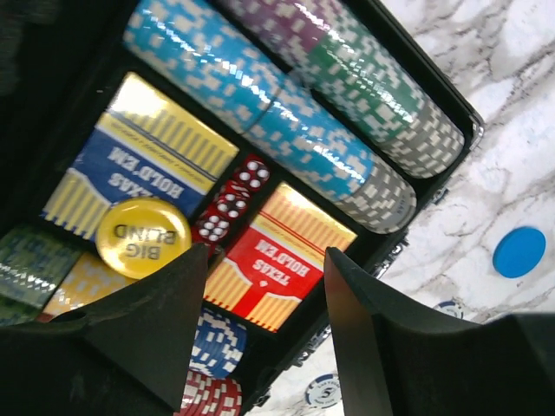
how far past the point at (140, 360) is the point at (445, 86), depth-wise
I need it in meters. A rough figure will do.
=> 0.11 m.
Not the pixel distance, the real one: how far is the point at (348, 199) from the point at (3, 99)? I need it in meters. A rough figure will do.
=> 0.17 m.
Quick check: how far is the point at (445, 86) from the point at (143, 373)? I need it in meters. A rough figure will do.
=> 0.20 m.
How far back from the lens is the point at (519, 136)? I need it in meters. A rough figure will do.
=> 0.26 m.
